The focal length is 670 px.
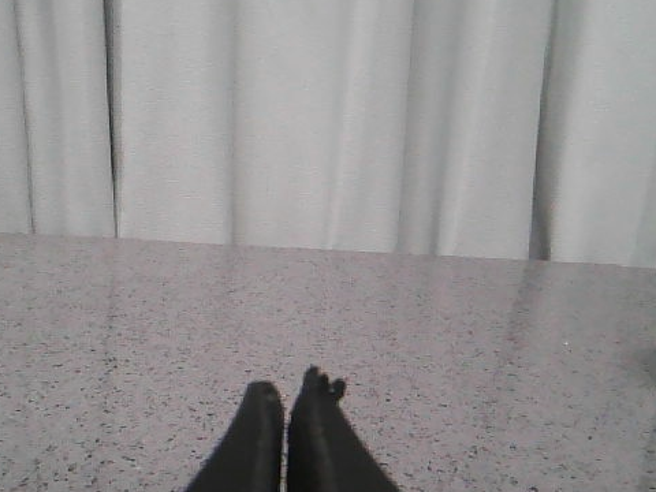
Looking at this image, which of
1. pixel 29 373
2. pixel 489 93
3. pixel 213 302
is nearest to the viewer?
pixel 29 373

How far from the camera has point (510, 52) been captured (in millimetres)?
613

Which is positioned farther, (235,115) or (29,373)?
(235,115)

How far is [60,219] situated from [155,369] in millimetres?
277

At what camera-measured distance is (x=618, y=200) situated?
0.670 metres

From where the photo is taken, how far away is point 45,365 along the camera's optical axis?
1.231 ft

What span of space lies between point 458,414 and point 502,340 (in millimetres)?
118

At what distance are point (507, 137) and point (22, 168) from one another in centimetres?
44.2

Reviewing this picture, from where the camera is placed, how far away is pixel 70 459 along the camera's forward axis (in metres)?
0.295

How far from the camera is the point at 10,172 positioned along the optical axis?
580mm

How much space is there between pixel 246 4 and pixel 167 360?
1.150 ft

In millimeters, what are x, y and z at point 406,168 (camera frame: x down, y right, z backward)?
(-75, 76, -658)

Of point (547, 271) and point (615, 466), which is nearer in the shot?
point (615, 466)

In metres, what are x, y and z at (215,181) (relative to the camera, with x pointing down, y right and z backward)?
(-0.060, -0.104, -0.613)

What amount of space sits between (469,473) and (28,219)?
457 mm

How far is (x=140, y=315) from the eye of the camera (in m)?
0.457

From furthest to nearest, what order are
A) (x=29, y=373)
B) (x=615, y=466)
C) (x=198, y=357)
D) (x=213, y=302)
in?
(x=213, y=302), (x=198, y=357), (x=29, y=373), (x=615, y=466)

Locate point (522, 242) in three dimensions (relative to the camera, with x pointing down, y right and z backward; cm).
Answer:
(-0.4, 19.2, -68.0)

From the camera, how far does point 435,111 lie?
25.36 inches

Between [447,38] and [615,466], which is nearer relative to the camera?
[615,466]

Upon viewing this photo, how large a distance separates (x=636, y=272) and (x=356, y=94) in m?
0.321

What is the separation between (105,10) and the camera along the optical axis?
1.849 feet

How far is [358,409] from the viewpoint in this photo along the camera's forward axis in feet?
1.196
